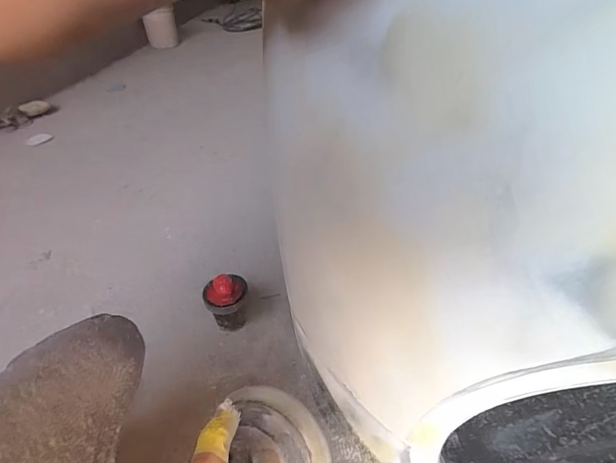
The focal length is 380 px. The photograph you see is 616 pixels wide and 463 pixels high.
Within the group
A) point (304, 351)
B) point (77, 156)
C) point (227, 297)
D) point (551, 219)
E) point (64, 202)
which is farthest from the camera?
point (77, 156)

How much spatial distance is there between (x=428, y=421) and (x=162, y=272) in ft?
3.221

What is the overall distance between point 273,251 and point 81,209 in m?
0.758

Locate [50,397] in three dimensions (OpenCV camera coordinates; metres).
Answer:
(-0.266, 0.171, 0.389)

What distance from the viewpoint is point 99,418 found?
0.403m

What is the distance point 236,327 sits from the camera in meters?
0.897

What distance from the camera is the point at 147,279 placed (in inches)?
40.87

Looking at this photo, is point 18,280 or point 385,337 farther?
point 18,280

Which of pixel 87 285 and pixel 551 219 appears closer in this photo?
pixel 551 219

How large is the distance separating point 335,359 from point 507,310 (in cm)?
13.8

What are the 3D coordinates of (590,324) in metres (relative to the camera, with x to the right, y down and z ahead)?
(0.093, 0.031, 0.125)

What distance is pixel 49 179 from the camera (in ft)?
4.902

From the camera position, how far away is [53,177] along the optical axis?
1.505 meters

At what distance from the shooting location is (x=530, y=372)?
0.474ft

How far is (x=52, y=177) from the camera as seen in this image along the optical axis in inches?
59.11

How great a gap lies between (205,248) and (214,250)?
0.032m

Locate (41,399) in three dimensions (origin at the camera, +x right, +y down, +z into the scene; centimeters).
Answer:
(-27.3, 17.2, 38.5)

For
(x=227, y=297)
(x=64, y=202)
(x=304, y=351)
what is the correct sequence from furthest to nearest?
1. (x=64, y=202)
2. (x=227, y=297)
3. (x=304, y=351)

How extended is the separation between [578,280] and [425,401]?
102mm

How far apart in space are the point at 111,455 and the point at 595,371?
0.474m

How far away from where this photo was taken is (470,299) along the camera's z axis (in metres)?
0.146

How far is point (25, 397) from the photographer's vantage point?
38.3 cm

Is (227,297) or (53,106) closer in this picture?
(227,297)
